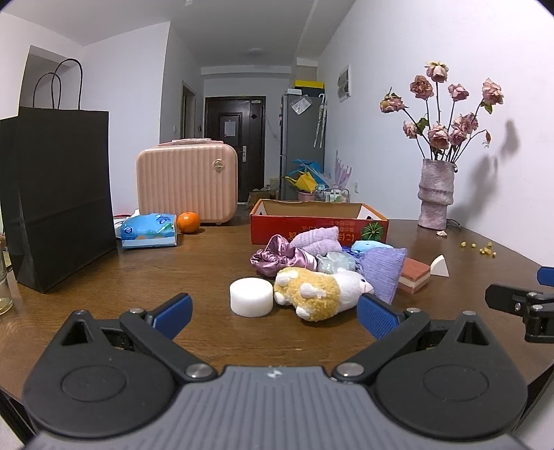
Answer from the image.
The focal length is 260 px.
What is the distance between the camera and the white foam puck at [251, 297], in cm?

~33.1 centimetres.

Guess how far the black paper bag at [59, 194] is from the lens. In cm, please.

~35.7 centimetres.

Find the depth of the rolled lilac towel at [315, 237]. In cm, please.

~44.6 centimetres.

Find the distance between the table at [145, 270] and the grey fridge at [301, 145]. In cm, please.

~307.9 centimetres.

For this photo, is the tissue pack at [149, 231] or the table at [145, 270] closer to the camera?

The table.

